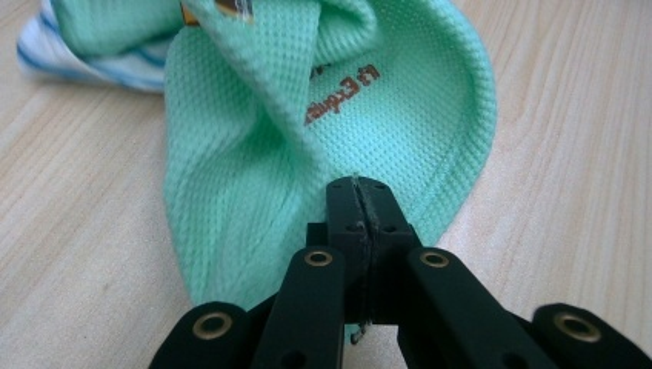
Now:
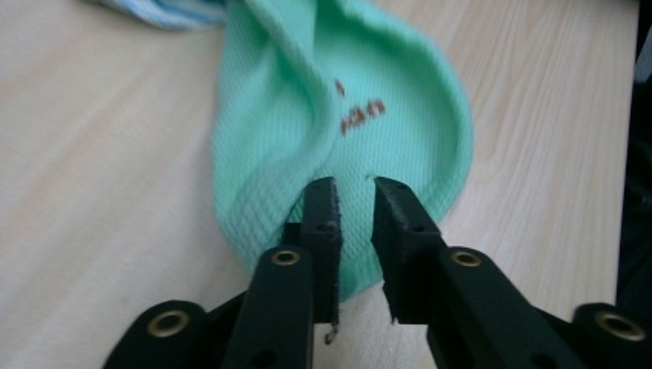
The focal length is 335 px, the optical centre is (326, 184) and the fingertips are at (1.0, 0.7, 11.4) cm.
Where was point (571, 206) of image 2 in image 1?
[609, 172]
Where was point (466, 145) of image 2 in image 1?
[490, 104]
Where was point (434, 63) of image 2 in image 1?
[447, 22]
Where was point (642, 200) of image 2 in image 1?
out of view
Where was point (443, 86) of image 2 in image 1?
[459, 47]
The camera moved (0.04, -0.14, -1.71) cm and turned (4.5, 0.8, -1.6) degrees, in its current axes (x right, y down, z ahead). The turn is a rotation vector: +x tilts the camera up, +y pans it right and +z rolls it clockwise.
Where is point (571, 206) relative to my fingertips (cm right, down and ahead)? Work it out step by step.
In image 1: (609, 172)
Lens distortion: small
With the camera's turn undone = (609, 172) rotated by (-4.5, -0.8, 1.6) degrees = (601, 206)
Shift in x = 601 - 571 = 30 px
Pixels from centre = 601 - 326 = 275 px
Depth = (focal length · move right - pixels from centre · move ahead) / shift = (335 · 0.04 - 275 · (-1.71)) / 30 = (13.4 - (-470.25)) / 30 = 483.65 / 30 = 16.1 cm
Right of the camera = (x - centre x) · depth / focal length = (571 - 326) · 16.1 / 335 = 11.8 cm
Down from the camera = (y - centre y) · depth / focal length = (206 - 184) · 16.1 / 335 = 1.1 cm
From the fingertips = (right, down, depth) - fingertips = (11.8, 1.1, 16.1) - (1.0, 0.7, 11.4) = (10.8, 0.4, 4.7) cm
Between the fingers? no
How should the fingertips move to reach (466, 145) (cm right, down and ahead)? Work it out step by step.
In image 1: (490, 104)
Lens distortion: small
With the camera's turn undone = (490, 104) rotated by (-4.5, -0.8, 1.6) degrees = (484, 136)
Shift in x = 484 - 466 = 18 px
Pixels from centre = 484 - 326 = 158 px
Depth = (focal length · move right - pixels from centre · move ahead) / shift = (335 · 0.04 - 158 · (-1.71)) / 18 = (13.4 - (-270.18)) / 18 = 283.58 / 18 = 15.8 cm
Right of the camera = (x - centre x) · depth / focal length = (466 - 326) · 15.8 / 335 = 6.6 cm
Down from the camera = (y - centre y) · depth / focal length = (145 - 184) · 15.8 / 335 = -1.8 cm
From the fingertips = (right, down, depth) - fingertips = (6.6, -1.8, 15.8) - (1.0, 0.7, 11.4) = (5.6, -2.5, 4.4) cm
Between the fingers? no
